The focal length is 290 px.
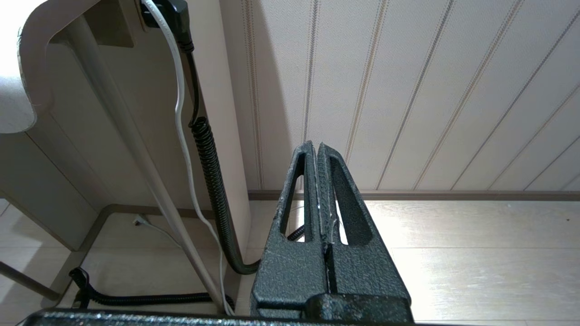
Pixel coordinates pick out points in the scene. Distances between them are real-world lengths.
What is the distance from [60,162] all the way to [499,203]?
1.32 meters

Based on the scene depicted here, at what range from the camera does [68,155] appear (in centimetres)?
75.2

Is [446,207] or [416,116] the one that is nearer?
[416,116]

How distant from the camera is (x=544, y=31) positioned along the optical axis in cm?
54.6

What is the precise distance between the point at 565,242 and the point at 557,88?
528 millimetres

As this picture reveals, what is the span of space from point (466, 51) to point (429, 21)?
114 millimetres

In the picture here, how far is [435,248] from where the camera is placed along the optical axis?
86.3 cm

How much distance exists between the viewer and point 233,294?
74.1 centimetres

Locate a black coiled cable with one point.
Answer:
[213,181]

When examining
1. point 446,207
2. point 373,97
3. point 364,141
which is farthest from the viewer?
point 446,207

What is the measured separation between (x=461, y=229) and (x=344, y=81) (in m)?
0.62

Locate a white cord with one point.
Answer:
(179, 119)

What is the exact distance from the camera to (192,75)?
358 millimetres

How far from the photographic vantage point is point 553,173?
90.6 cm

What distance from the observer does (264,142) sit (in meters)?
0.80

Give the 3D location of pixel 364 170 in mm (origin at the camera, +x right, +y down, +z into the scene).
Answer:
(225, 25, 896)

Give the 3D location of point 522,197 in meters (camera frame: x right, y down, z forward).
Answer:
(0.784, 0.118, 0.976)

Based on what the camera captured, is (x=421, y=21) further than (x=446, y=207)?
No

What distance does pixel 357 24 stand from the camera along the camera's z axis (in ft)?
1.79
